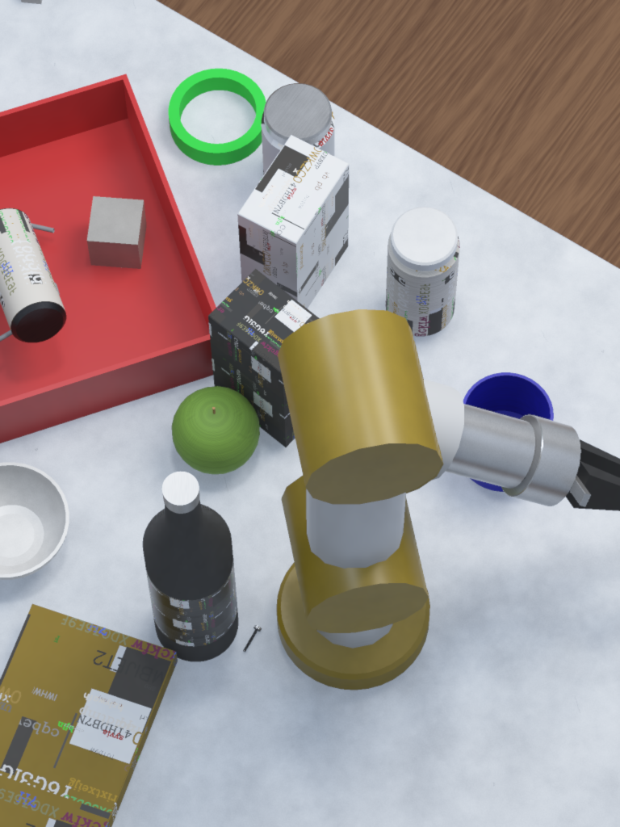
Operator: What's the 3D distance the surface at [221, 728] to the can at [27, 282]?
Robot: 0.45 m.
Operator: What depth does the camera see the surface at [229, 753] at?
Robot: 2.49 m.
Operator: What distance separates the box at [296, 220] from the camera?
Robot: 2.54 m.
